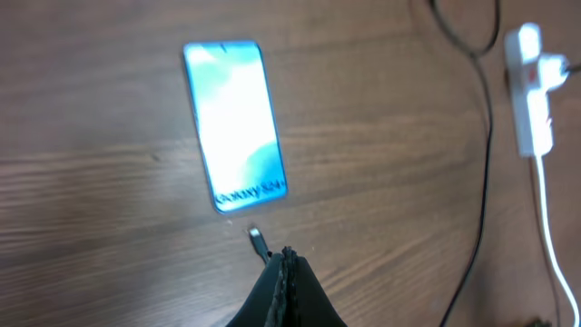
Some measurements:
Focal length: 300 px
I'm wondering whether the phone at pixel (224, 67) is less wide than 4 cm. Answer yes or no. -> no
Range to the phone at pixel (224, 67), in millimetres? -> The phone at pixel (224, 67) appears at a camera distance of 278 mm.
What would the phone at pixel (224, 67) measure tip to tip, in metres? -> The real-world length of the phone at pixel (224, 67) comes to approximately 0.157 m.
